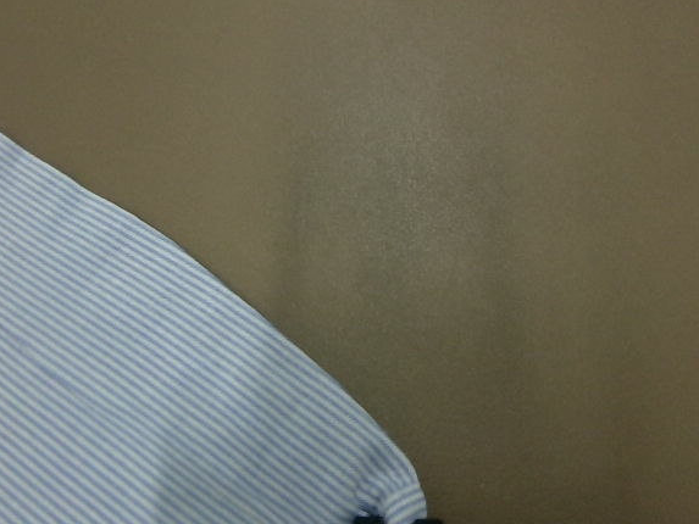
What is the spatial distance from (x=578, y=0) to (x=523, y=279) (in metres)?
0.123

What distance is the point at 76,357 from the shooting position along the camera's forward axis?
17.4 centimetres

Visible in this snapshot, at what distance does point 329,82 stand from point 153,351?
4.49 inches

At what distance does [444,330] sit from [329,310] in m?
0.036

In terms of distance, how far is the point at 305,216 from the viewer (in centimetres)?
19.0

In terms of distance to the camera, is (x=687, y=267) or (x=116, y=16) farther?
(x=116, y=16)

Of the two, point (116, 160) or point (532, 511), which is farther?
point (116, 160)

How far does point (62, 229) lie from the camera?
188 mm

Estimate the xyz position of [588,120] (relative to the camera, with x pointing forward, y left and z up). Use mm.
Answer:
(203, -87, 51)

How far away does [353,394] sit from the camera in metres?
0.169

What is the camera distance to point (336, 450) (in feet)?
0.534

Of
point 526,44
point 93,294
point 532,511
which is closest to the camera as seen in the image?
point 532,511

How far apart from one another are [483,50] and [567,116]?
41mm

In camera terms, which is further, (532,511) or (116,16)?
(116,16)

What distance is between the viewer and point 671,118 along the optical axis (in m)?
0.203

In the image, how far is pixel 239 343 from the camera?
173mm

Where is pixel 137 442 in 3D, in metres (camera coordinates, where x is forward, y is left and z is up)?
(0.164, 0.061, -0.052)

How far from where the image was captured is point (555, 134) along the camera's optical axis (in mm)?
201

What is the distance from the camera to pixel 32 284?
0.182 meters

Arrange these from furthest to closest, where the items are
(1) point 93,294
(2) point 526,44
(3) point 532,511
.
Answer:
(2) point 526,44, (1) point 93,294, (3) point 532,511

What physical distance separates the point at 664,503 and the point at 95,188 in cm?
20.1

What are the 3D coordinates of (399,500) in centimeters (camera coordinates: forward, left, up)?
(15.8, -1.4, -6.6)

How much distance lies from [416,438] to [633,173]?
0.387 ft
